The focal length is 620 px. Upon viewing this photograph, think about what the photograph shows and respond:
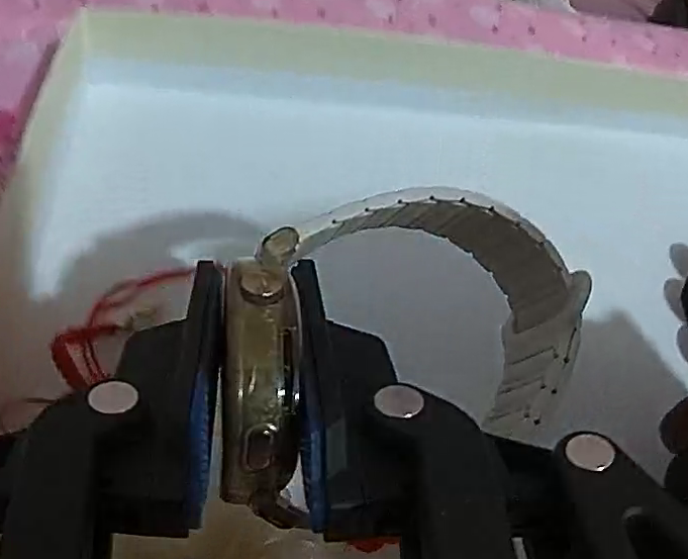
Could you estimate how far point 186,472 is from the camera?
7.6 cm

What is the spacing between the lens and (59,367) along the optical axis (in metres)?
0.14

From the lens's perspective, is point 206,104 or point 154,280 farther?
point 206,104

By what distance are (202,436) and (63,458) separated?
2.0cm

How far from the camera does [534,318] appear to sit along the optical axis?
13.1 centimetres

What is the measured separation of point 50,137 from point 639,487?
0.571 ft

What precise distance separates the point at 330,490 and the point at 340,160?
15.6 centimetres

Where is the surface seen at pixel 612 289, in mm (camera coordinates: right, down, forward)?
(96, 8, 210)

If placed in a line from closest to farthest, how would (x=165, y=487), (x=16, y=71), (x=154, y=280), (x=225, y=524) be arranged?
(x=165, y=487), (x=225, y=524), (x=154, y=280), (x=16, y=71)

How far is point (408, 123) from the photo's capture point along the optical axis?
23.3 centimetres

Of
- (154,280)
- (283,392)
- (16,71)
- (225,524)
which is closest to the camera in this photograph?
(283,392)

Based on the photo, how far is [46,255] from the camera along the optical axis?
168 mm

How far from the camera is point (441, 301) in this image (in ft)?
0.63

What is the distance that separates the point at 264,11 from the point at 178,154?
0.09 meters

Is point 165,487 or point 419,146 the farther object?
point 419,146

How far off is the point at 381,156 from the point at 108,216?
9.7 centimetres

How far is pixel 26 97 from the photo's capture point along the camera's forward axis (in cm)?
19.9

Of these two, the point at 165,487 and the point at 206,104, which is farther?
the point at 206,104

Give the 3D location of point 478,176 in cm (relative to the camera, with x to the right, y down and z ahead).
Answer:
(5.0, -3.6, 22.6)

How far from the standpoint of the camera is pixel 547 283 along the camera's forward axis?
12.5cm

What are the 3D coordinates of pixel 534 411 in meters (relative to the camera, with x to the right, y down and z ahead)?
(0.047, 0.034, 0.147)

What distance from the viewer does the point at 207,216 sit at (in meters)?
0.19

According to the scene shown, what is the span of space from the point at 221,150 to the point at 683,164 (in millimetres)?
210
